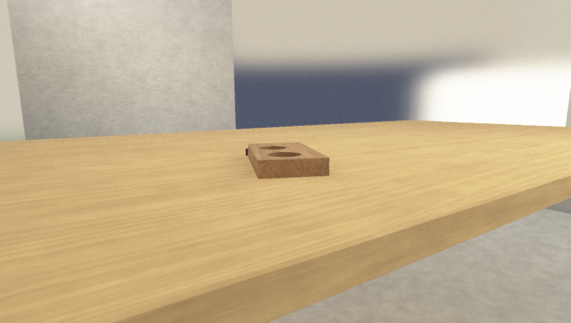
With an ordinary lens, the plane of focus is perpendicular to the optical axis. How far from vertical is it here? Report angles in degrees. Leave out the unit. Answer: 10
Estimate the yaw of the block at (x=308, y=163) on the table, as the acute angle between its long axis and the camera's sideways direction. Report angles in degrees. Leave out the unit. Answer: 80
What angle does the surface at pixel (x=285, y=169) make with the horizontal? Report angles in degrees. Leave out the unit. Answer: 90
